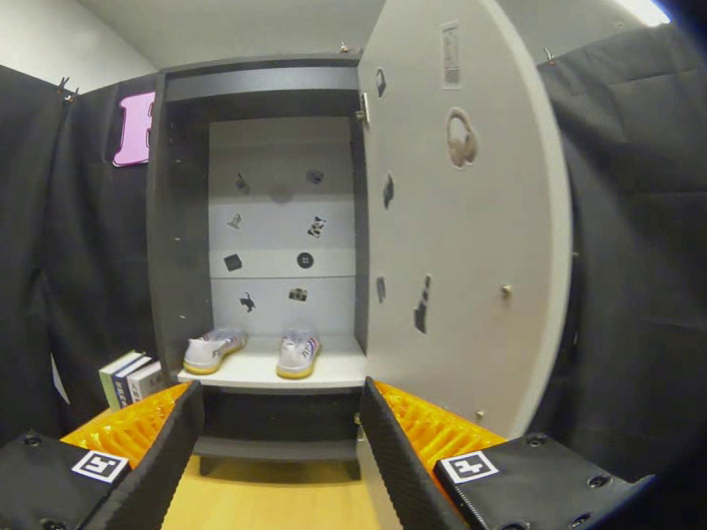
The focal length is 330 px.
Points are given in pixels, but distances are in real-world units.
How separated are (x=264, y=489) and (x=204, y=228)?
67.6 cm

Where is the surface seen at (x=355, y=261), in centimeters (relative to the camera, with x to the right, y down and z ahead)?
(0.7, -1.1, 76.7)

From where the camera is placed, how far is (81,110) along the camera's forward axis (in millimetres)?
702

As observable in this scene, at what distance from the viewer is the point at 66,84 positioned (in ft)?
2.405

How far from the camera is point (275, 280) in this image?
29.73 inches

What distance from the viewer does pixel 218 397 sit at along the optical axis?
2.269 feet

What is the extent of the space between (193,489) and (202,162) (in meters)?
0.823

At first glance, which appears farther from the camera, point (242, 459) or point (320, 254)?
point (320, 254)

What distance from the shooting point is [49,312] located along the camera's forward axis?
2.319 feet

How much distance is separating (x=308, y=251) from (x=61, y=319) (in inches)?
33.58

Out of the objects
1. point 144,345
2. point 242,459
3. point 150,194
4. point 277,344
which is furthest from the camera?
point 144,345

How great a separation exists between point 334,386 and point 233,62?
64.1 cm

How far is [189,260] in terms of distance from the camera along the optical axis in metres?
0.576

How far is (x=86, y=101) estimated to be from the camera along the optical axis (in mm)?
700

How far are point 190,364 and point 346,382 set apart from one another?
0.265 m

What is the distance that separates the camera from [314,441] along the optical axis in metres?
0.560

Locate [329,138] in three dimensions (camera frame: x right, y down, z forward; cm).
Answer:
(-4.9, -35.3, 74.1)

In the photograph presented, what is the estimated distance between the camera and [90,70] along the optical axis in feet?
2.879

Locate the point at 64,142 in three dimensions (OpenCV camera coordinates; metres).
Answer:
(-0.933, -0.478, 0.692)

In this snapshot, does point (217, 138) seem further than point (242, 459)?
Yes

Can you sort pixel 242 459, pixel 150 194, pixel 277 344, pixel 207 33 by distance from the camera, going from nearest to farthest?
pixel 150 194, pixel 242 459, pixel 277 344, pixel 207 33

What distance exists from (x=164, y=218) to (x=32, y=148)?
0.829 meters

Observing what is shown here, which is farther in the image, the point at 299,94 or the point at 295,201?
the point at 295,201
